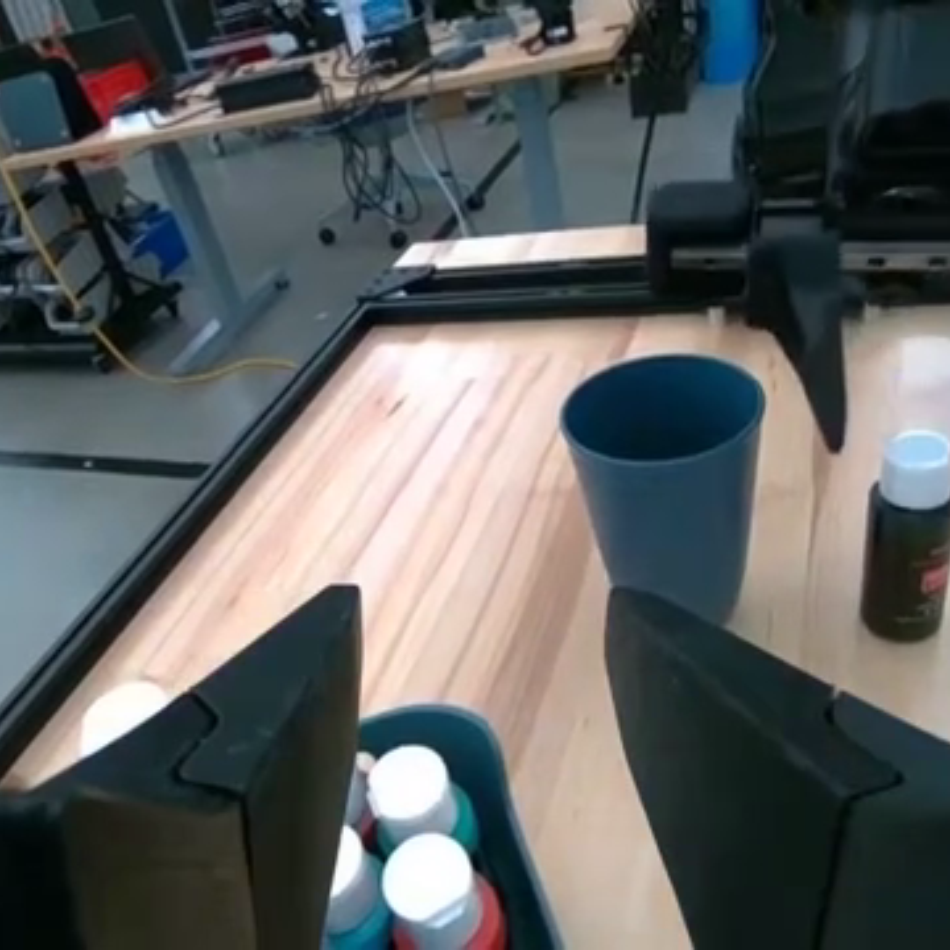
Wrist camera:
Forward distance along the tool axis, fingertips to the blue cup at (663, 412) (centimeters)? Number only.
Answer: 31.0
Horizontally speaking, is the dark bottle at (911, 500) right of the tool tip?
Answer: yep
Is the blue cup at (663, 412) leftward or rightward of the gripper?
Answer: right
How far ahead, along the approach direction, is the dark bottle at (911, 500) from the gripper fingers (centimeters)? Number only.
Answer: 23.6
